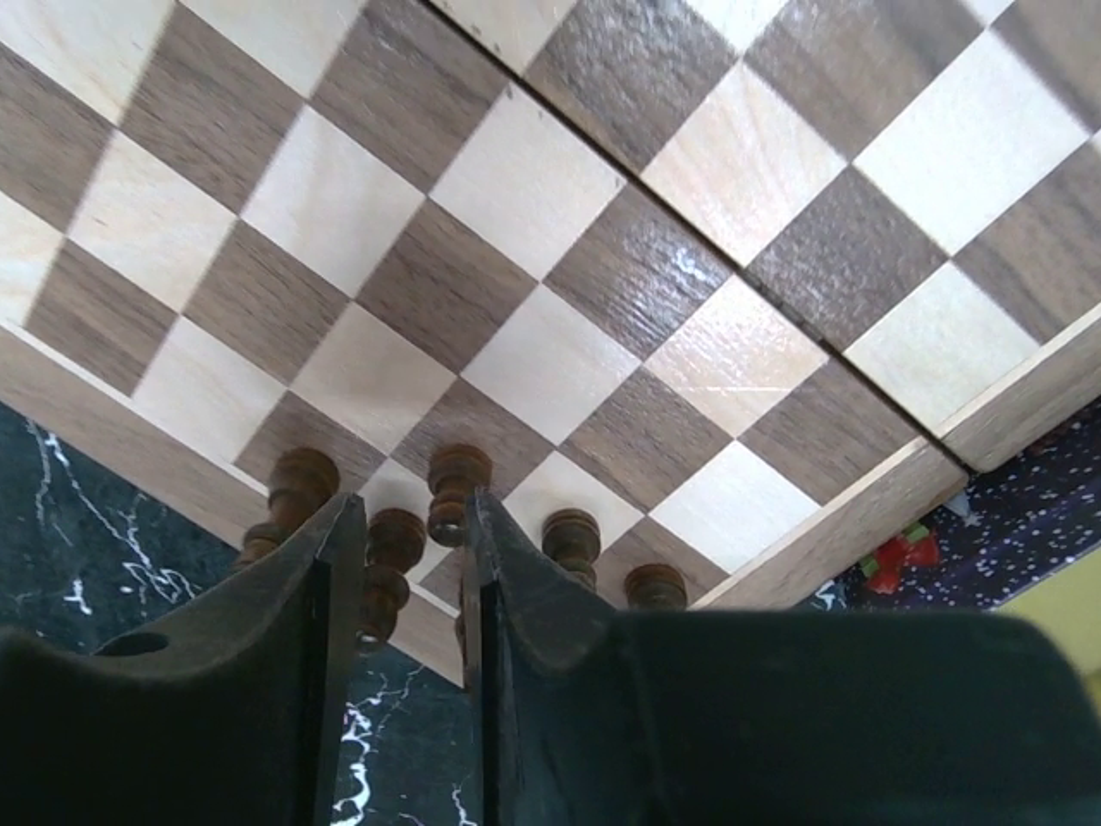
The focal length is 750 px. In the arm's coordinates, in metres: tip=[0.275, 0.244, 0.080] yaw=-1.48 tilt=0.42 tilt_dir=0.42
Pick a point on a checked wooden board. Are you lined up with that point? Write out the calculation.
Checked wooden board: pixel (262, 228)
Where the gripper would land: (436, 418)
Error right in the image ≈ -0.039 m
Error up in the image ≈ 0.047 m
Image right, in the arm's axes = (cos(yaw), sin(yaw)) = (cos(-1.48), sin(-1.48)) = (0.091, -0.996)
Image up, in the arm's axes = (-sin(yaw), cos(yaw)) = (0.996, 0.091)
Move = error right * image right + error up * image up = -0.039 * (0.091, -0.996) + 0.047 * (0.996, 0.091) = (0.043, 0.043) m
Target = tip + move = (0.275, 0.244) + (0.043, 0.043) = (0.318, 0.287) m
Length of the move = sqrt(0.043^2 + 0.043^2) = 0.061 m
Lined up (within 0.02 m)? 0.061 >= 0.02, so no
